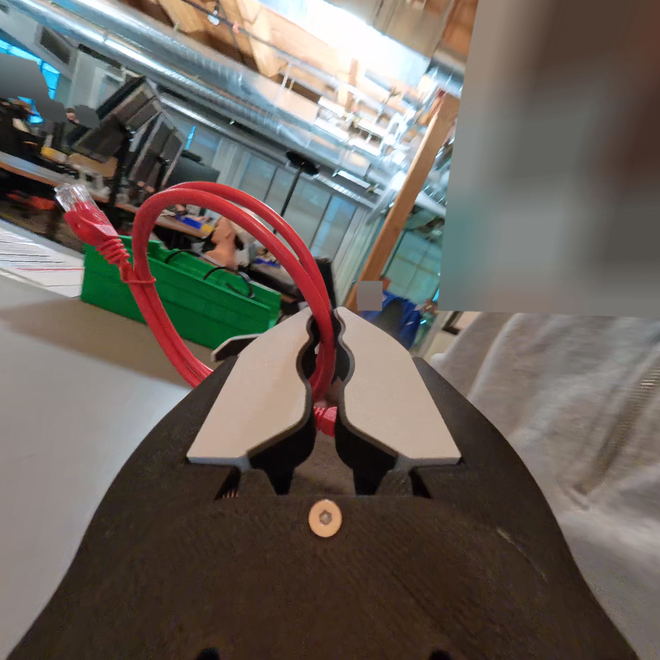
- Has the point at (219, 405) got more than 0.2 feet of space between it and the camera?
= Yep
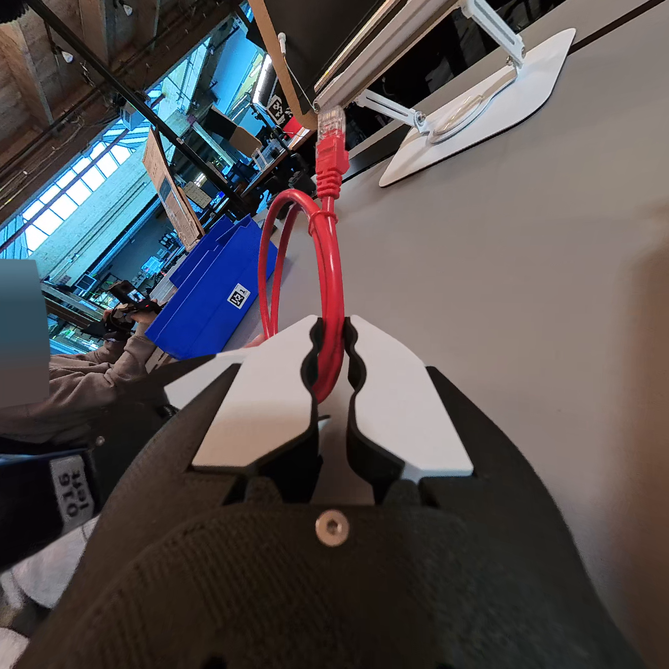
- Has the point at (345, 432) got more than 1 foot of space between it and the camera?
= Nope
